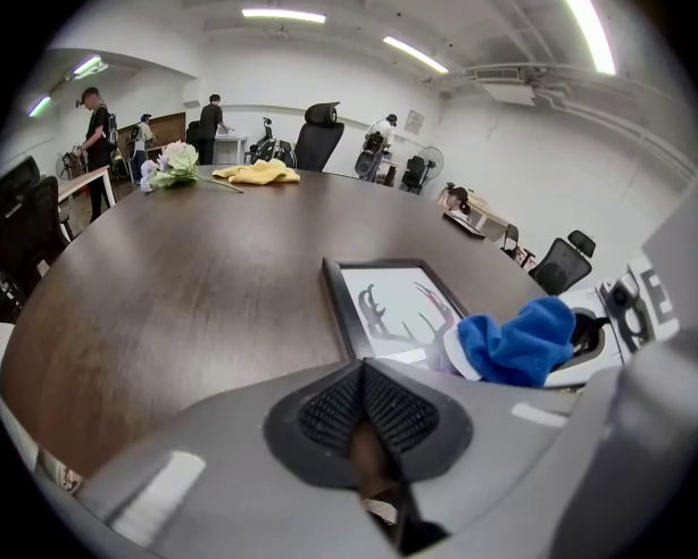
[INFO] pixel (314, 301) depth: 15.9 cm
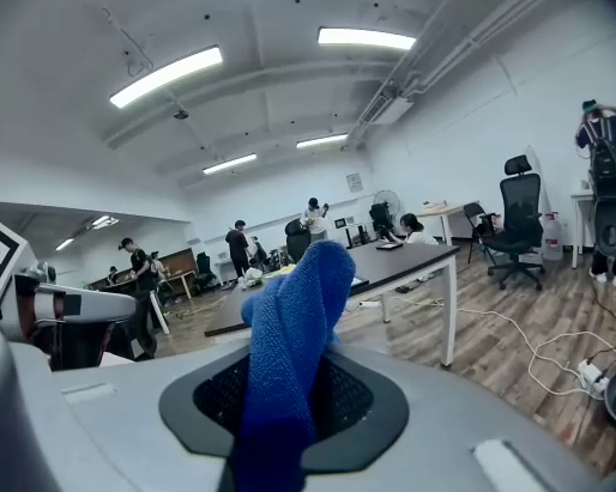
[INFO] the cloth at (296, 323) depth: 7.7 cm
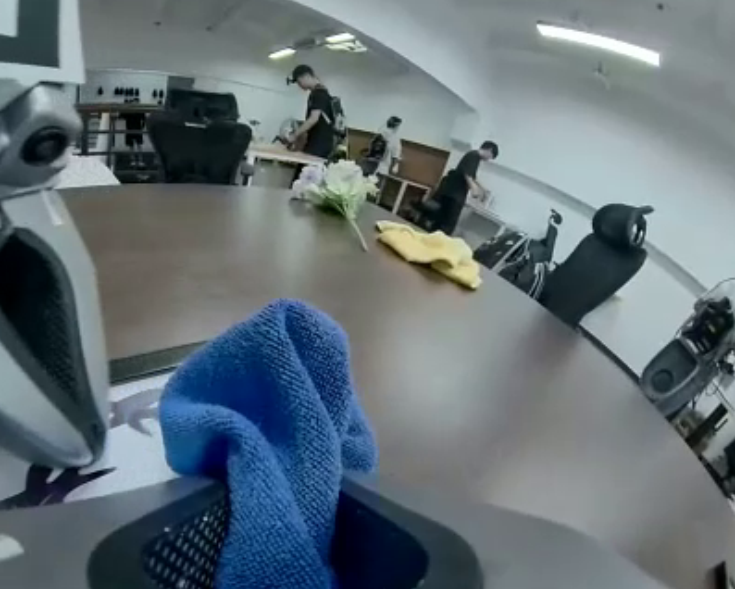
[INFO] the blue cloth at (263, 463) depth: 6.5 cm
